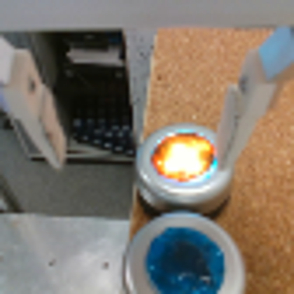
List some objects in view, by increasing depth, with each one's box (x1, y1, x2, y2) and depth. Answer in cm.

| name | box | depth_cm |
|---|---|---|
| silver metal can | [122, 214, 245, 294] | 20.5 |
| silver metal can | [136, 122, 234, 214] | 23.7 |

